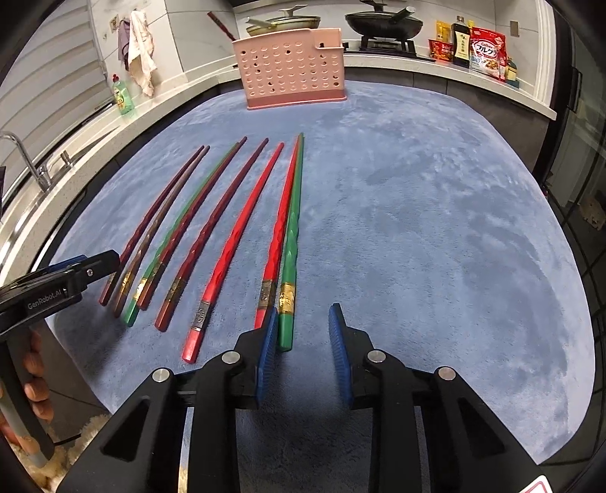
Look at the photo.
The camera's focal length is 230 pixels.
[INFO] pixel <454, 109> observed depth (metres): 0.327
[INFO] pixel <452, 86> depth from viewpoint (metres): 0.509
[INFO] distance from camera to pixel <353, 134> (metres): 0.257
[INFO] camera depth of pixel <376, 239> (metres): 0.158
[INFO] pixel <429, 283> depth estimate (metres): 0.132
